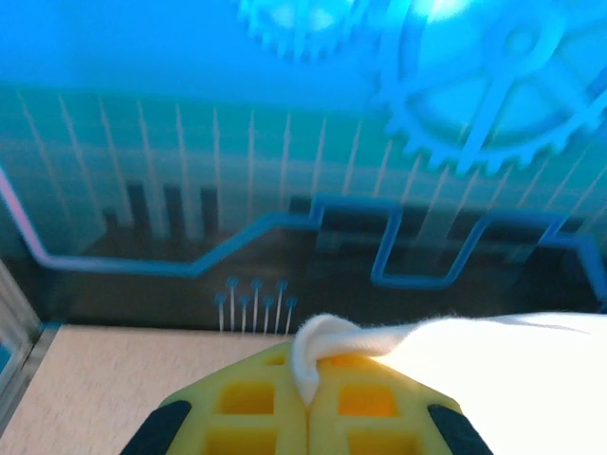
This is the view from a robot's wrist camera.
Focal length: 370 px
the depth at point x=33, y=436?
18.8 inches
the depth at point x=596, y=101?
14.8 inches
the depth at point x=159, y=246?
19.5 inches
